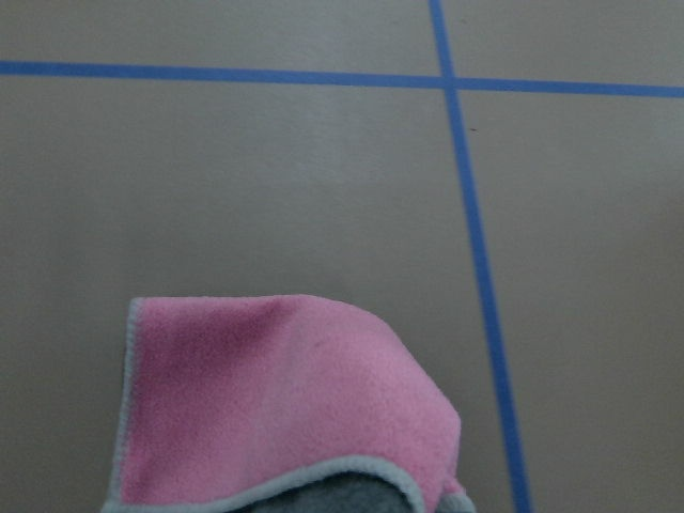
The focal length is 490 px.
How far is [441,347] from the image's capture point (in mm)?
281

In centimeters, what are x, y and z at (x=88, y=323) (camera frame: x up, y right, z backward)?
(-3.5, -13.0, -25.2)

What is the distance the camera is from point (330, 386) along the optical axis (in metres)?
0.187

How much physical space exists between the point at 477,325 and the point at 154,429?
0.596 ft

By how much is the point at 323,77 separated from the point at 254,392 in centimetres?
21.0

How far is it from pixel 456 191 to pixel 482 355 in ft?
0.342

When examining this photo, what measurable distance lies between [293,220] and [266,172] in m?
0.035

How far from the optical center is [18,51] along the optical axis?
29.6cm

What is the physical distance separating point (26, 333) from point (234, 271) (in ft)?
0.348

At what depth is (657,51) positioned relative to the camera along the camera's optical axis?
396 mm

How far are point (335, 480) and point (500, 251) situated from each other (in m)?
0.194

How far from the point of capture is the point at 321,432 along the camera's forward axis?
0.175 m

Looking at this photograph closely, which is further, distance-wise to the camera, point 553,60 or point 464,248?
point 553,60

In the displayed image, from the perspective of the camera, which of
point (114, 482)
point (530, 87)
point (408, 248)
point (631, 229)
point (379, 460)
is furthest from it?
point (530, 87)

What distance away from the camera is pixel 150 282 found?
0.264 metres

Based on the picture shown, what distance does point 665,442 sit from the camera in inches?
11.29

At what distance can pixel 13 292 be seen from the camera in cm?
25.1

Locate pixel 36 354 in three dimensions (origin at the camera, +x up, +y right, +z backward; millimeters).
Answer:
(-49, -151, -243)

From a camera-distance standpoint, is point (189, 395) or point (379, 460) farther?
point (189, 395)

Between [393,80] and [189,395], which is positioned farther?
[393,80]

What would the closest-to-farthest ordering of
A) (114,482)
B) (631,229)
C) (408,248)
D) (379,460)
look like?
(379,460) < (114,482) < (408,248) < (631,229)

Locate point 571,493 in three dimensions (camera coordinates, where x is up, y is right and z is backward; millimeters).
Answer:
(-129, 124, -267)

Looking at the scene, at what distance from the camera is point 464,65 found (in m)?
0.354
